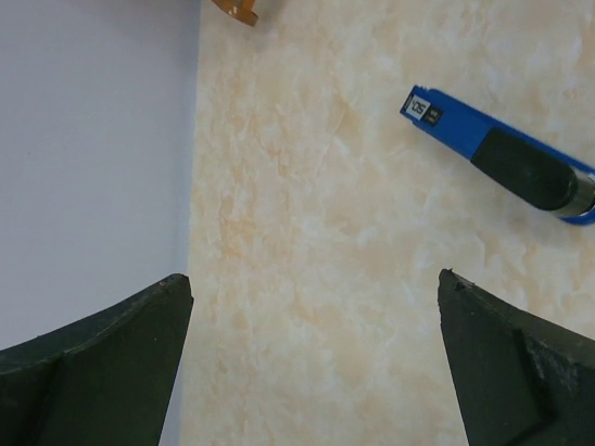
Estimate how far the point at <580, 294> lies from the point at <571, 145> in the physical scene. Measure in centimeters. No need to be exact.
Around 10 centimeters, point to point.
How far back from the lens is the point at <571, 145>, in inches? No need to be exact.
I'd say 11 inches.
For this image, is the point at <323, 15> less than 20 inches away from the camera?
Yep.
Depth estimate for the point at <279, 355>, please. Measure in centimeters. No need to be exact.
It's 46 centimeters away.
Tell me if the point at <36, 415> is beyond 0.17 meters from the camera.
Nope.
